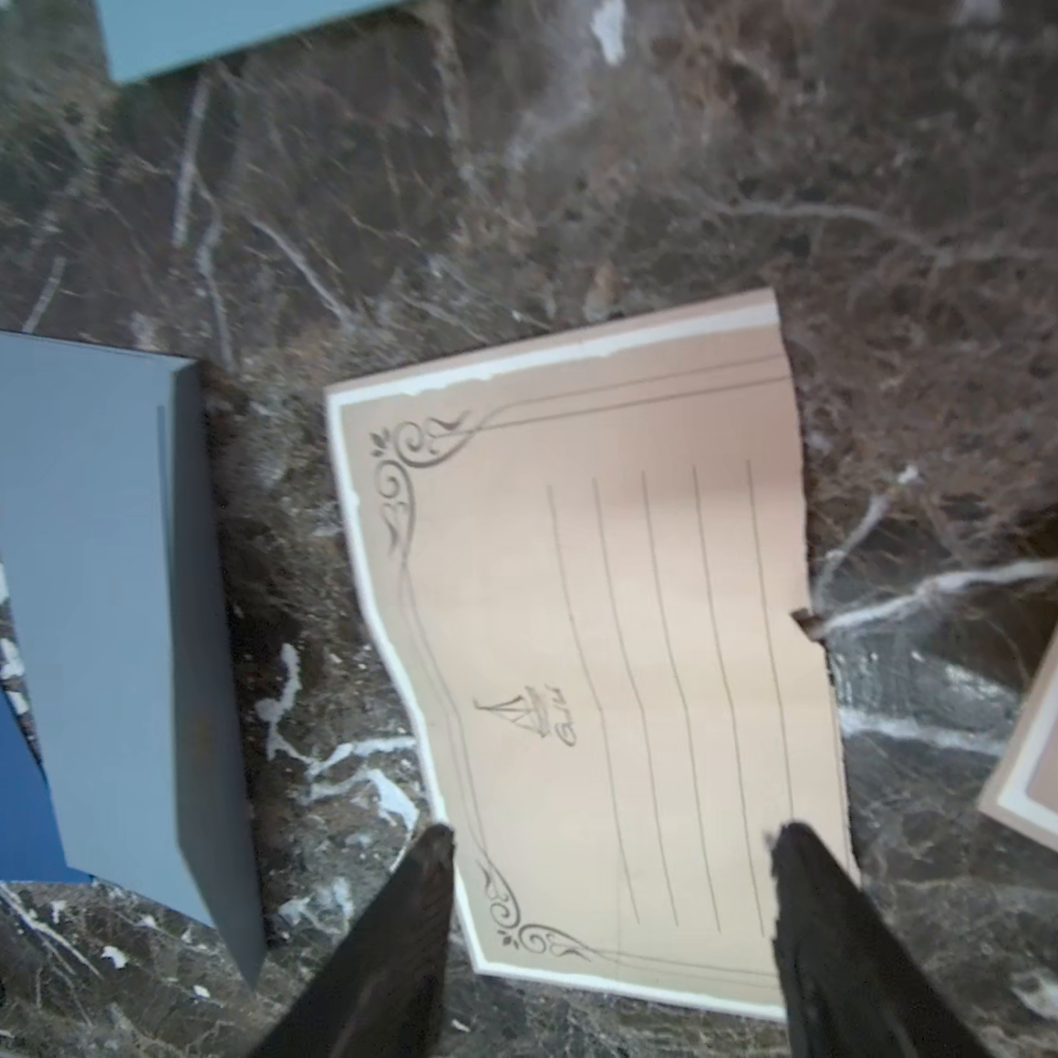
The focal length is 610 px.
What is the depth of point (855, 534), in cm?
13.6
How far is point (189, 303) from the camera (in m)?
0.178
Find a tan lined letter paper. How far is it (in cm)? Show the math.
Pixel: (596, 646)
Edges: (547, 337), (666, 1002)
Size in the image = √((666 - 547)² + (1002 - 337)²) = 676 px
Real size ≈ 18.5 cm
Depth = focal length × real size / size in the image = 610 × 18.5 / 676 = 16.7 cm
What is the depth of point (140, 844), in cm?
25.6
